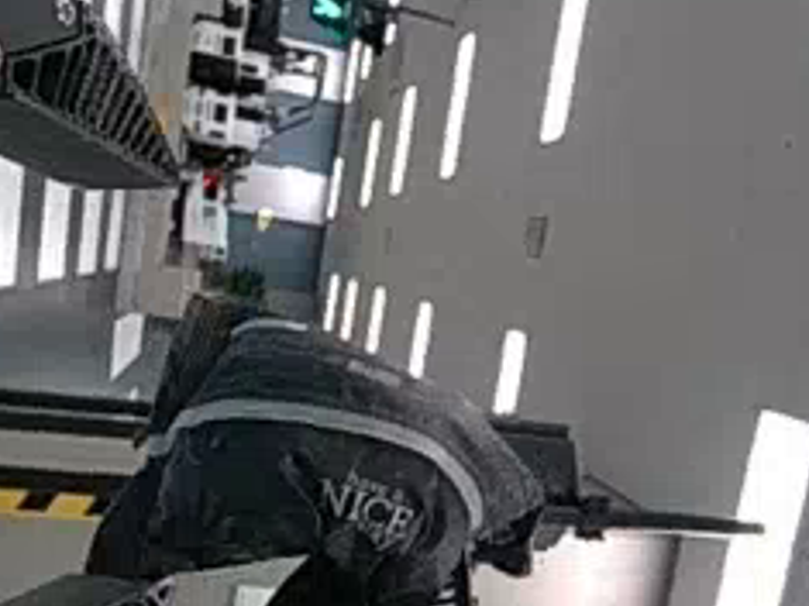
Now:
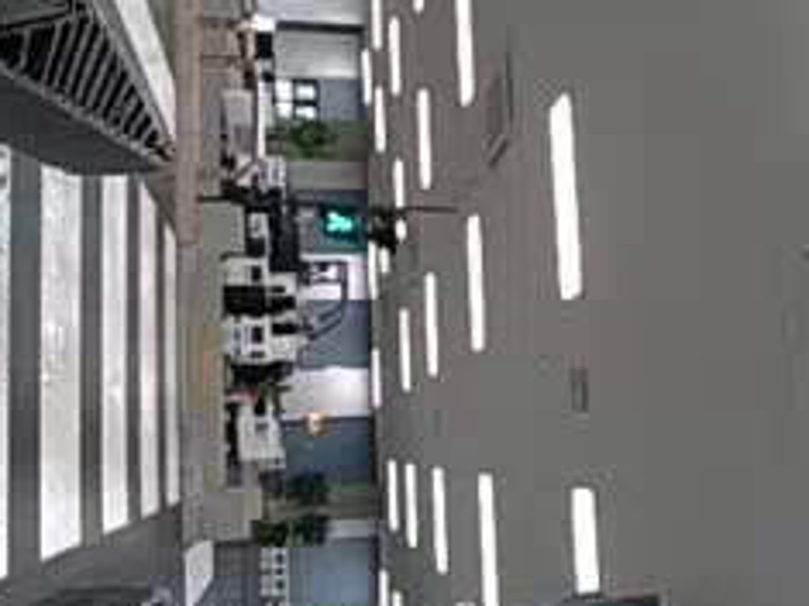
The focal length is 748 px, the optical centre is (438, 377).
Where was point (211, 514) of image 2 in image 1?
[147, 289]
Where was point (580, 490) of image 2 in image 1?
[513, 332]
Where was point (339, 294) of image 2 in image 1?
[312, 90]
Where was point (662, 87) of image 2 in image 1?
out of view
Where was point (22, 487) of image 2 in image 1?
out of view
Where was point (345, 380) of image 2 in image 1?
[303, 183]
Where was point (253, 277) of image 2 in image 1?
[224, 48]
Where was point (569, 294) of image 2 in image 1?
[549, 136]
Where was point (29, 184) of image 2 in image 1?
out of view
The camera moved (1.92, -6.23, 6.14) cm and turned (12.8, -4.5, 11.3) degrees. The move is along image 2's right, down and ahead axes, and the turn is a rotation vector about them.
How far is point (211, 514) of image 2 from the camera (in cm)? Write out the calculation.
Same point in image 1: (147, 289)
Lens distortion: small
Corrected for the turn = (147, 289) rotated by (-12.8, 4.5, -11.3) degrees = (216, 508)
Disparity in y = 508 - 514 = -6 px, too small to triangulate
Depth by eye ~ 653.2 cm
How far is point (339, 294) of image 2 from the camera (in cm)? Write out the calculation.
Same point in image 1: (312, 90)
Lens distortion: small
Corrected for the turn = (312, 90) rotated by (-12.8, 4.5, -11.3) degrees = (342, 293)
Disparity in x = 342 - 339 = 3 px, too small to triangulate
Depth by eye ~ 1016.3 cm
